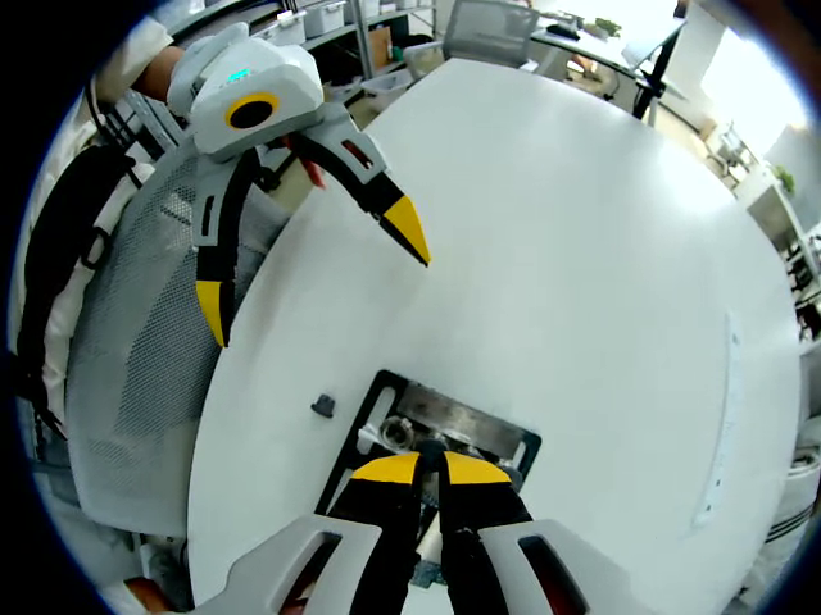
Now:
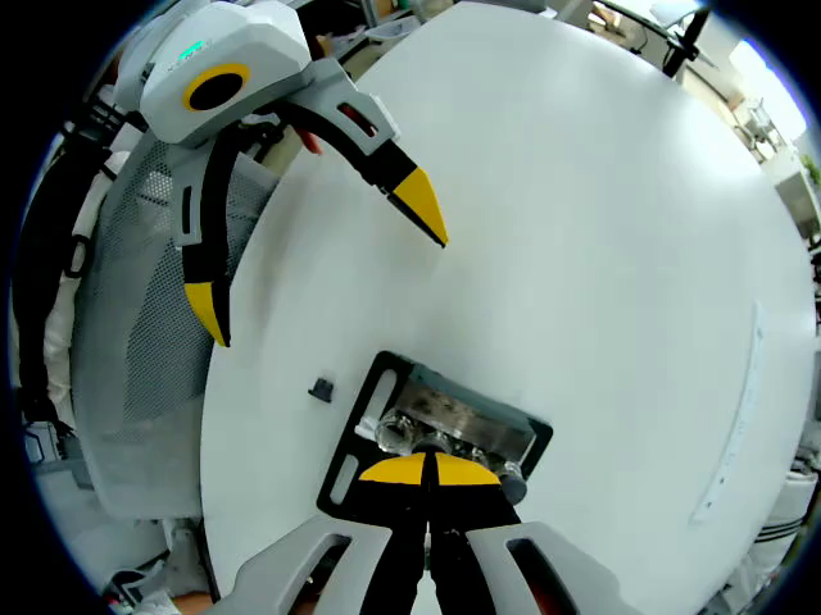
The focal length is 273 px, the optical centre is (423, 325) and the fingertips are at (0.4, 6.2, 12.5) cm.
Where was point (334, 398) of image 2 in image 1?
[335, 413]
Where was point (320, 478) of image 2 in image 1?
[318, 491]
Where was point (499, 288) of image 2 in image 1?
[484, 311]
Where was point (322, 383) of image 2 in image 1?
[325, 399]
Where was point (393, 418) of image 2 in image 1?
[395, 417]
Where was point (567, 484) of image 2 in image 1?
[562, 493]
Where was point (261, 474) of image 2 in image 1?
[256, 489]
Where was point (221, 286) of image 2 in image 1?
[228, 293]
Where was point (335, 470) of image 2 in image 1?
[333, 484]
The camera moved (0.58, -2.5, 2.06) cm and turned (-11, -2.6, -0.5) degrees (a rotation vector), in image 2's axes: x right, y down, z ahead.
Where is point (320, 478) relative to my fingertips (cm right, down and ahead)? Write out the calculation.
In image 1: (318, 491)
Lens distortion: too large to triangulate
Depth ≈ 19.1 cm
Right of the camera ≈ -8.7 cm
Down from the camera ≈ 12.9 cm
Offset = (right, down, depth) − fingertips = (-8.7, 12.9, 19.1) − (0.4, 6.2, 12.5) = (-9.1, 6.7, 6.6) cm
Between the fingers? no
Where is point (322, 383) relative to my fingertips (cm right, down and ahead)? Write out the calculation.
In image 1: (325, 399)
Lens distortion: small
Corrected for the turn = (325, 399) rotated by (11, 2.6, 0.5) degrees = (341, 343)
Shift in y = 343 − 383 = -40 px
Pixels from centre = 343 − 325 = 18 px
Depth = (focal length × move down − pixels from centre × move ahead) ÷ shift = (273 × (-2.5) − 18 × 2.06) ÷ (-40) = (-682.5 − 37.08) ÷ (-40) = -719.58 ÷ (-40) = 18.0 cm
Right of the camera ≈ -7.1 cm
Down from the camera ≈ 4.1 cm
Offset = (right, down, depth) − fingertips = (-7.1, 4.1, 18.0) − (0.4, 6.2, 12.5) = (-7.5, -2.1, 5.5) cm
Between the fingers? no
